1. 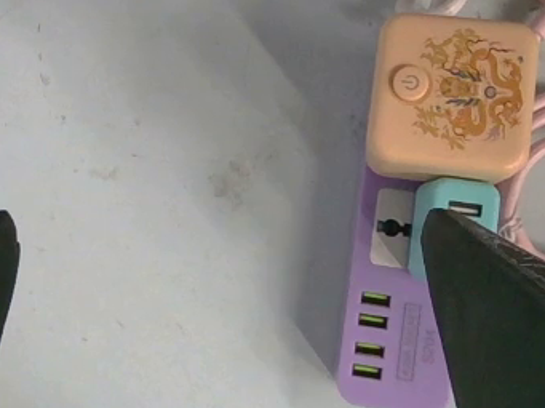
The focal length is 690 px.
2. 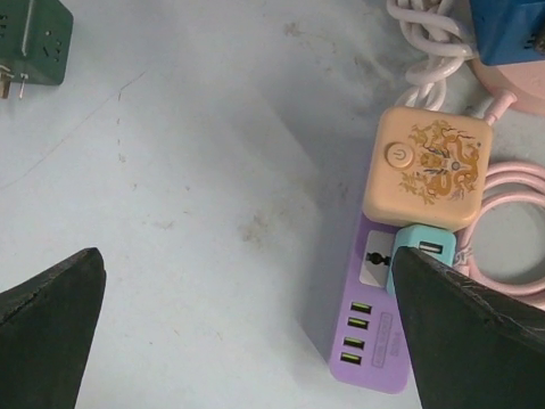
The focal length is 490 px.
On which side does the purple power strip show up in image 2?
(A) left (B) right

(B) right

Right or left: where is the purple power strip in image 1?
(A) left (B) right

(B) right

